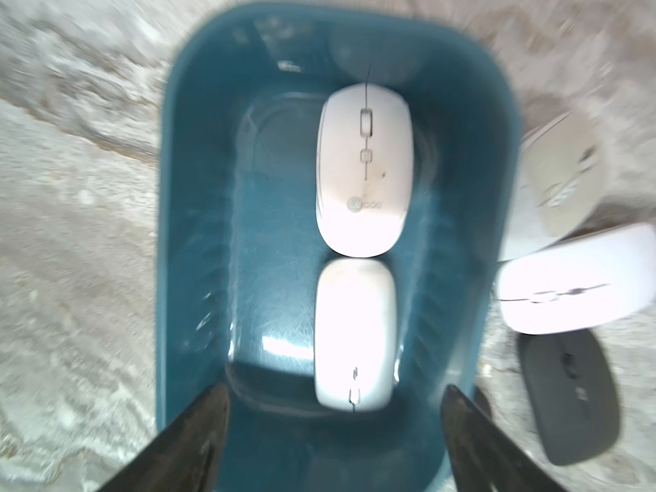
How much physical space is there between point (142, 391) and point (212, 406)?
0.205 metres

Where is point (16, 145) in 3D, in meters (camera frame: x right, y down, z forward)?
(-0.221, -0.067, 0.200)

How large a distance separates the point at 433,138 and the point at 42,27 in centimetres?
26.9

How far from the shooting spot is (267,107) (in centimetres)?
18.4

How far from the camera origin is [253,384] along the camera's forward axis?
21.4cm

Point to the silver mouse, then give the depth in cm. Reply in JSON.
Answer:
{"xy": [354, 331], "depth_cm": 18.7}

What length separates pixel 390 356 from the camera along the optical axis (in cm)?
19.1

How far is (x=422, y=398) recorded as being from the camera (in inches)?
7.36

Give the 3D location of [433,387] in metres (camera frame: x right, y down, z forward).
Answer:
(0.069, 0.086, 0.178)

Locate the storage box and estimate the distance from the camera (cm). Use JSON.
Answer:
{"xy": [185, 212], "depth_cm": 14.9}

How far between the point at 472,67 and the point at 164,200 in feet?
0.507

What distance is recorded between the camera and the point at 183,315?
155mm

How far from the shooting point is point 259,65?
159 mm

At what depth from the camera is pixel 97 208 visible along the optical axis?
0.205m

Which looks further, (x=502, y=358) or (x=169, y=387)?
(x=502, y=358)

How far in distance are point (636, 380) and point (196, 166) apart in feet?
1.151

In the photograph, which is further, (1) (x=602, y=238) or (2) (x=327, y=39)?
(1) (x=602, y=238)

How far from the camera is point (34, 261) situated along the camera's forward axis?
0.214 m

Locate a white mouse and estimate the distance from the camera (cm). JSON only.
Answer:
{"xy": [365, 171], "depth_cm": 15.9}

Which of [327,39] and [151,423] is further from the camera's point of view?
[151,423]
